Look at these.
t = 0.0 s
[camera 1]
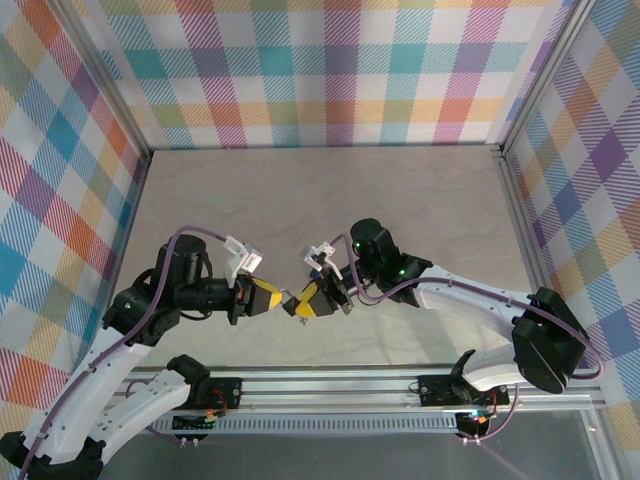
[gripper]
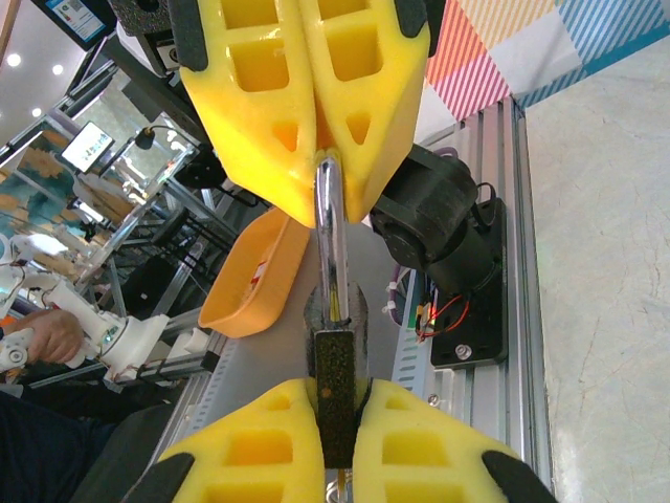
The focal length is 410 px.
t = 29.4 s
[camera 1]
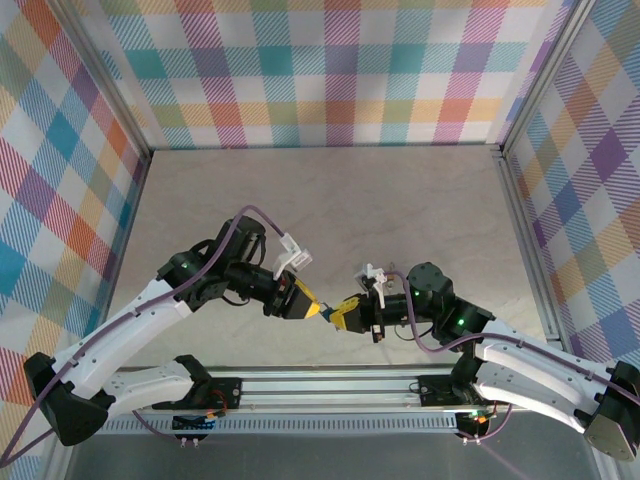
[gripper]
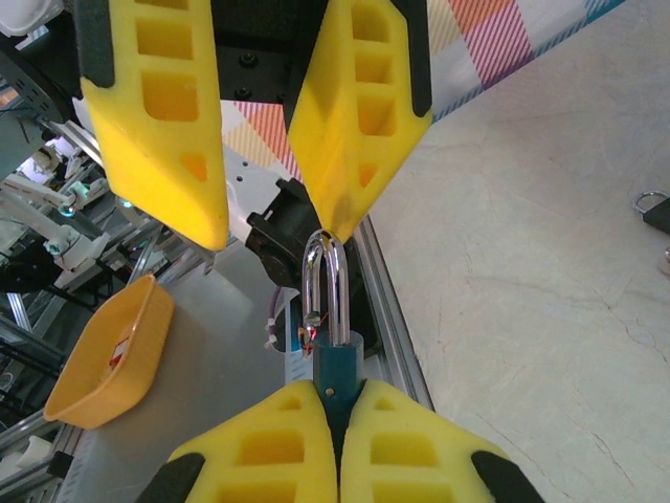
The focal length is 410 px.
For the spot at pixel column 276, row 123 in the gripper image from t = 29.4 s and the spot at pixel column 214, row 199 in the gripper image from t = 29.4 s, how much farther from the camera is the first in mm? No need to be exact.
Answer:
587 mm.
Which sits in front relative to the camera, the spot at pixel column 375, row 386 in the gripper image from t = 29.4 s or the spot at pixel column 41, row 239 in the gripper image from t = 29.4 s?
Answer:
The spot at pixel column 375, row 386 in the gripper image from t = 29.4 s.
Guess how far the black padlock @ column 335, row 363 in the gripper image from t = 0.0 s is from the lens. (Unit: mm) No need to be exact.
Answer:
72 mm.
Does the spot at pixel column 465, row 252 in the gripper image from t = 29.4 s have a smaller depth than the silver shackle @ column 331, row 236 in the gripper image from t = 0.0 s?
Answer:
No.
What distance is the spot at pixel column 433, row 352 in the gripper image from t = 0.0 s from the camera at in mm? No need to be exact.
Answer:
381 mm.
